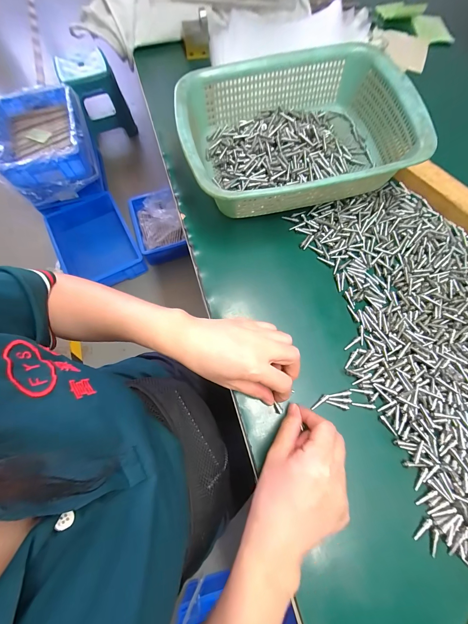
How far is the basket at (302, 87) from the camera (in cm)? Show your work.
Edges: (183, 151), (425, 103)
Actual size: about 33.8 cm
Size in pixels = sqrt((425 - 183)^2 + (151 - 103)^2) = 247 px
Focal length: about 260 px
Distance from the camera = focal length * actual size / size in pixels = 260 * 33.8 / 247 = 35.6 cm
